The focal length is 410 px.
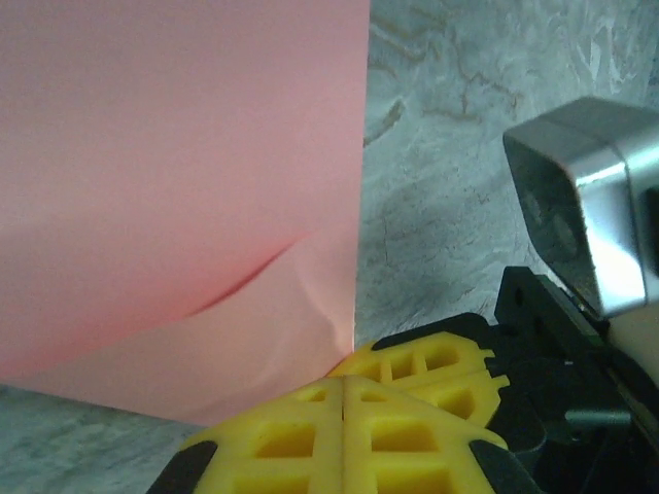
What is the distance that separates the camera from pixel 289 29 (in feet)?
0.310

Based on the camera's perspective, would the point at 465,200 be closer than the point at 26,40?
No

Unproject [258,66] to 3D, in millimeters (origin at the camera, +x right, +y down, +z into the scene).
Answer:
(-17, -41, 91)

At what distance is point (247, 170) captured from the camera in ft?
0.313

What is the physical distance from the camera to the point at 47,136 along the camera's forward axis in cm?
6.6

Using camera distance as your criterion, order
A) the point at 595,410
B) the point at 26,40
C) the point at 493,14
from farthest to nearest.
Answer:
the point at 493,14 > the point at 595,410 > the point at 26,40

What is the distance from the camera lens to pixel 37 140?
6.5 centimetres

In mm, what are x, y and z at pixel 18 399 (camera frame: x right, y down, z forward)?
(-57, 27, 72)

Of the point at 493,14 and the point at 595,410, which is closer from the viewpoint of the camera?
the point at 595,410

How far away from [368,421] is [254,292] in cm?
4.9

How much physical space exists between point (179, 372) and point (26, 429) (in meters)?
0.030

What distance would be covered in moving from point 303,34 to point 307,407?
0.085 meters

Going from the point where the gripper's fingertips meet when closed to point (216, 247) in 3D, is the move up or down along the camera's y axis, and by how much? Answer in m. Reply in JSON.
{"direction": "up", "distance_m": 0.035}

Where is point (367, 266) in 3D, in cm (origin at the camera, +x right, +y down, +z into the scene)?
(1.1, 0.6, 13.9)

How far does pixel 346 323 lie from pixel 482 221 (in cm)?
10.2

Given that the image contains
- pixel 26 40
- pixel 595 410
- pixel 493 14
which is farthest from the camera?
pixel 493 14

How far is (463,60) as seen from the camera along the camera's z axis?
0.502 feet

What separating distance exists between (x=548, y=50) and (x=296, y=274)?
194 millimetres

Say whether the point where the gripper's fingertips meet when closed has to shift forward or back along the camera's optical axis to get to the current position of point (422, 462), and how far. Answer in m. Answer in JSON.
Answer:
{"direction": "back", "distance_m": 0.035}

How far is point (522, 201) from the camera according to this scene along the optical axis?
0.116 m

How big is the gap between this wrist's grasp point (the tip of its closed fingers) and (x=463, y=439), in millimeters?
36

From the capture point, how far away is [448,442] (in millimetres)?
63

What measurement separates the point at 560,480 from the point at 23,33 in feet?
0.496

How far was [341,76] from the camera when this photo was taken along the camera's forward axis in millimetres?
110

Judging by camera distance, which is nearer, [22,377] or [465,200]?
[22,377]

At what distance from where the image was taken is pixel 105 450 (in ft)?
0.282

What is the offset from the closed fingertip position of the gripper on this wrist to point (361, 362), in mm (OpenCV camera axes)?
(8, 3, 40)
